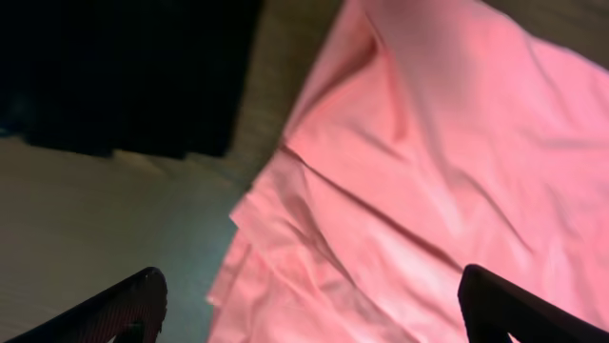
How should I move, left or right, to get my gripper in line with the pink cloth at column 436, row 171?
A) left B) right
B)
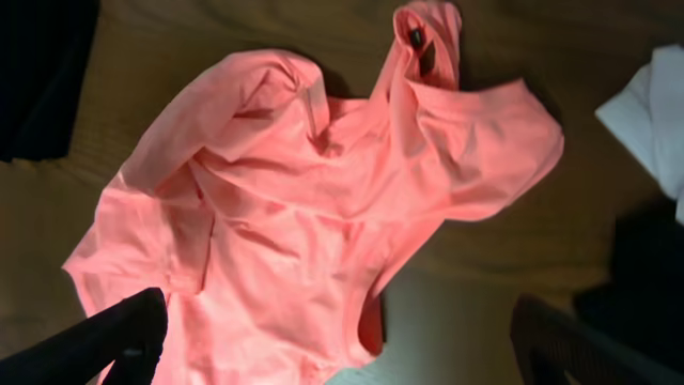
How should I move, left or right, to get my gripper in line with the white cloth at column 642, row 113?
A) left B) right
B)
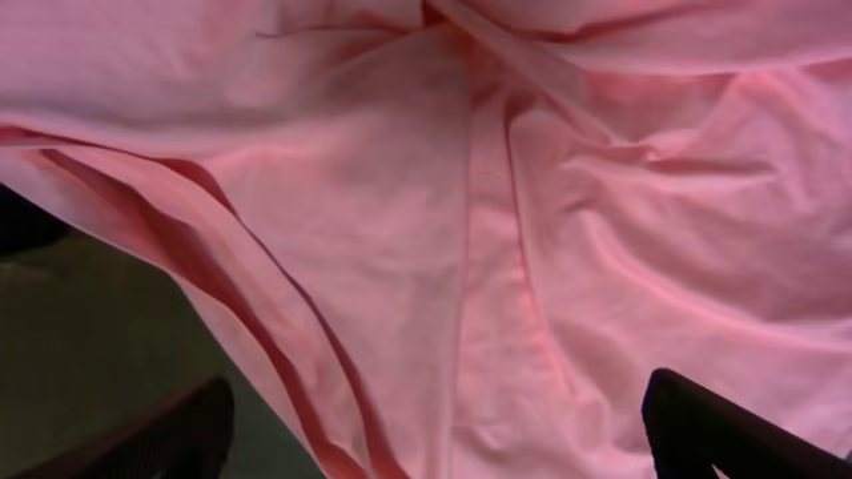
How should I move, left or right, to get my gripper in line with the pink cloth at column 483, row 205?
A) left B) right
B)
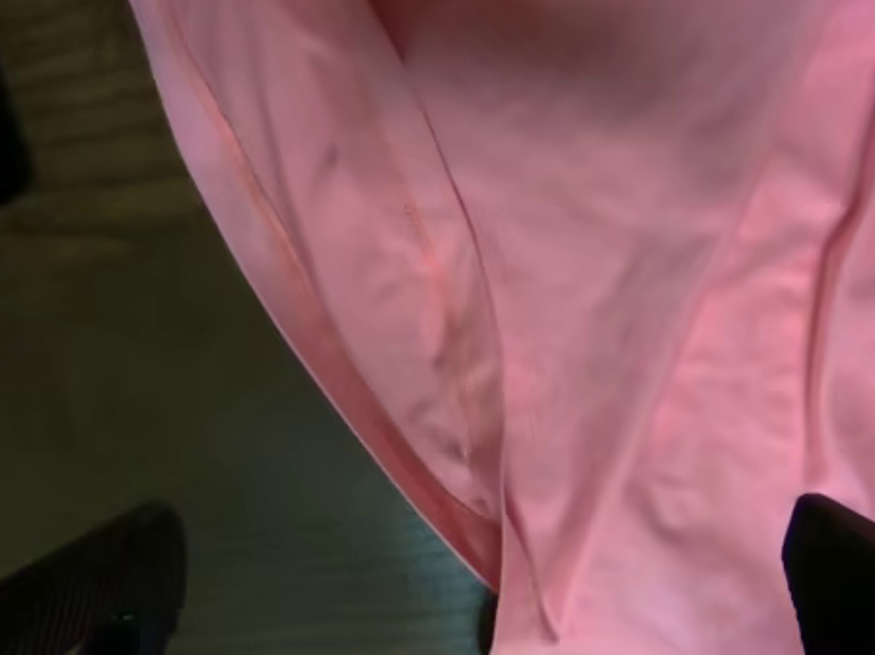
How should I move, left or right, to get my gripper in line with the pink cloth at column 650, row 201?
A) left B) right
B)
